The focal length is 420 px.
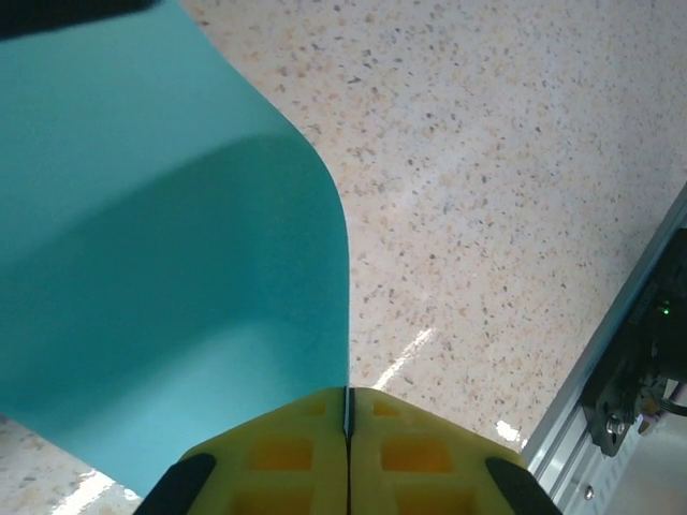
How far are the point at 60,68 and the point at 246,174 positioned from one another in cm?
5.0

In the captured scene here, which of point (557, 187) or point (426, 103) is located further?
point (557, 187)

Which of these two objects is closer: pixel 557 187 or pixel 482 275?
pixel 482 275

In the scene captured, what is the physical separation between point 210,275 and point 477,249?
0.123 meters

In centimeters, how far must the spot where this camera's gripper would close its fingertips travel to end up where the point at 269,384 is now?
4.9

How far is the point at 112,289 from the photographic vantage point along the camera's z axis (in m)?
0.105

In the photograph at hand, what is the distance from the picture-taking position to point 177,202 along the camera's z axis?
113mm

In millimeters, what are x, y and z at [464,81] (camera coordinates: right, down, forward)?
(51, -74, 175)

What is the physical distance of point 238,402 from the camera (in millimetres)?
130

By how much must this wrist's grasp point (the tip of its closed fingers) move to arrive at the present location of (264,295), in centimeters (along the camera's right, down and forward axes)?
(-2.6, -2.2, 3.9)

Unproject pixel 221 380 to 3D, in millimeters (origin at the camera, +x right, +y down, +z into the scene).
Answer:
(-37, 37, 126)

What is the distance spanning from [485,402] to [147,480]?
0.160m

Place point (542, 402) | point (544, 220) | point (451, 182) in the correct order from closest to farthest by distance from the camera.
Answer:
point (451, 182) < point (544, 220) < point (542, 402)

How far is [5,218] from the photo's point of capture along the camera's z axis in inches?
3.57

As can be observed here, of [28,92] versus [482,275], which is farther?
[482,275]

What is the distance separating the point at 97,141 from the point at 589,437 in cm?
34.8

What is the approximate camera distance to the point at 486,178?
7.52 inches

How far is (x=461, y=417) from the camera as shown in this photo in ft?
0.658

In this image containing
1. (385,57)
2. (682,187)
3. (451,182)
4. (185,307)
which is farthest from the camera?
(682,187)

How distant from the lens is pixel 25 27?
0.090m

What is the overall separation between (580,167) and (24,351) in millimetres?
268

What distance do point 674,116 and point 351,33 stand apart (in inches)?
12.51

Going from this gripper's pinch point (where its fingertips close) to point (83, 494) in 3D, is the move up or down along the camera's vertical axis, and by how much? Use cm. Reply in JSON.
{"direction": "down", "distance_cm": 2.7}

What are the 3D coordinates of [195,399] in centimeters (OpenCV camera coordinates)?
(-4.3, 4.2, 12.2)

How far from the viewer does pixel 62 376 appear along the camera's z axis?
100 millimetres

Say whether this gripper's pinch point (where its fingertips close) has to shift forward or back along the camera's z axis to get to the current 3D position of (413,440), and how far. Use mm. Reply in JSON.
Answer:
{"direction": "back", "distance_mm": 24}

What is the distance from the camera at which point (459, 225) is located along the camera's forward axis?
0.603 ft
